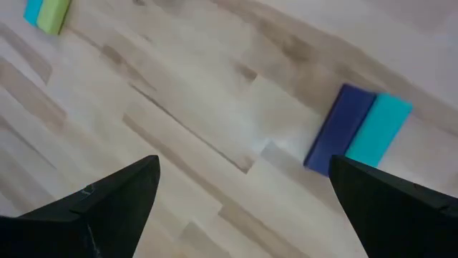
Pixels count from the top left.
Q1. Suppose you stand behind the camera facing the same way. Which shoulder, right or left, is the yellow-green block at 51,26 farther from? Answer in JSON.
A1. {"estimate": "right"}

Q2. If the photo were rotated 180 degrees, which side of the blue-purple block at 355,99 would the yellow-green block at 51,26 be on, left or right? Answer in JSON.
A2. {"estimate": "right"}

Q3. Reading the image line by line, starting at the top like a page of text, which of the blue-purple block at 355,99 or the yellow-green block at 51,26 comes earlier? Answer in JSON.
A3. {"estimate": "the yellow-green block"}

Q4. Would the lens need a shorter focus distance for the yellow-green block at 51,26 than for the blue-purple block at 355,99? Answer in JSON.
A4. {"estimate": "no"}

